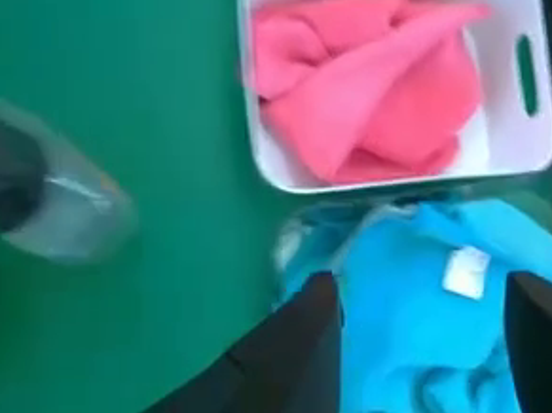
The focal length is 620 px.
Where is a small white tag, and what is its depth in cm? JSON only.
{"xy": [469, 258], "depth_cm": 34.5}
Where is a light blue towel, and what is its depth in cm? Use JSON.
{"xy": [427, 381], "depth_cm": 34.4}
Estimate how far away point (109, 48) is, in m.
0.410
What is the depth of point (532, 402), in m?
0.091
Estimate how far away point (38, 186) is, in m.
0.194
